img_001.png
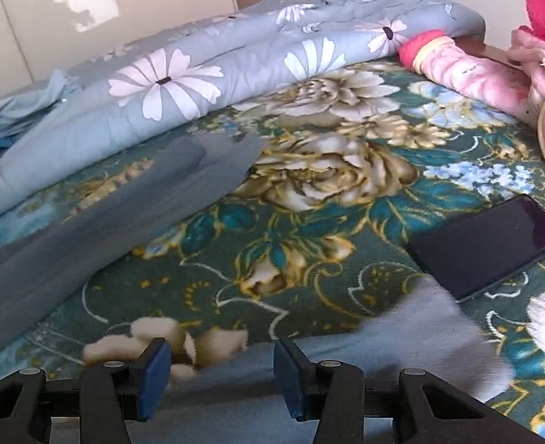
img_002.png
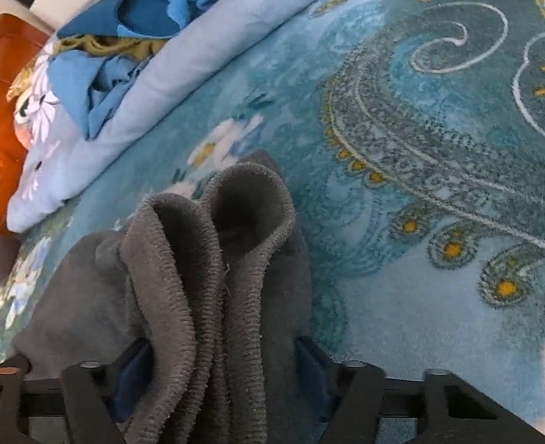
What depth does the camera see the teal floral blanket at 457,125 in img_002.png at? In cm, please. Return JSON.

{"answer_cm": 17.1}

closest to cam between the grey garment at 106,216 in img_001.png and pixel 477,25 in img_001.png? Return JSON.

{"answer": "grey garment at 106,216 in img_001.png"}

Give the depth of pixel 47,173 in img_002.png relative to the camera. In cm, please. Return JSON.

{"answer_cm": 64.8}

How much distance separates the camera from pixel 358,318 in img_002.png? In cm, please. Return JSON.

{"answer_cm": 15.3}

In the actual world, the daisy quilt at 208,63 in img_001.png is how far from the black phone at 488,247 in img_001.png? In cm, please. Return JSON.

{"answer_cm": 53.5}

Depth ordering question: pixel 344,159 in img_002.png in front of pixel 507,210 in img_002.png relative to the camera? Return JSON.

{"answer": false}

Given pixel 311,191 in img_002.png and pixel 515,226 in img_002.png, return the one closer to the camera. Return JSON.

{"answer": "pixel 515,226 in img_002.png"}

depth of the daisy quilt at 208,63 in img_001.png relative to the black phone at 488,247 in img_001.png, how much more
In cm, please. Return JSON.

{"answer_cm": 33.3}

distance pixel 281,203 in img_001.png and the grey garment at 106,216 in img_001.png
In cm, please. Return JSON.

{"answer_cm": 21.8}

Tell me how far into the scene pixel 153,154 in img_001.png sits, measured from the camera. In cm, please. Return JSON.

{"answer_cm": 54.4}

